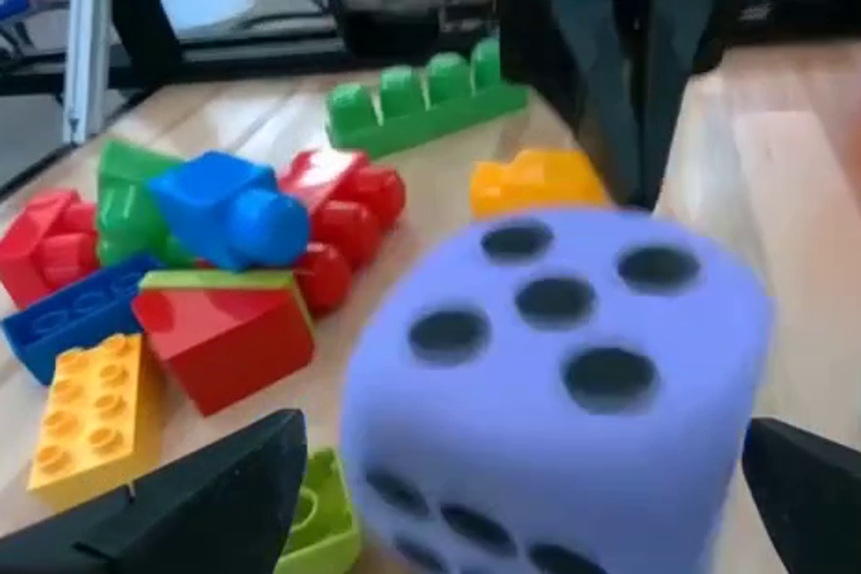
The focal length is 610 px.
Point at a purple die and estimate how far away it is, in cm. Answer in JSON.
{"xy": [554, 371], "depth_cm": 10.6}
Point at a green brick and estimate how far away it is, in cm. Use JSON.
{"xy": [473, 95], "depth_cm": 36.8}
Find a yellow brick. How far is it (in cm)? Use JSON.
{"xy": [102, 419], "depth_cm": 20.0}
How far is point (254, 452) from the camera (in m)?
0.087
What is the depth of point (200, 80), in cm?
51.3
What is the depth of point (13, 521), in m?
0.199
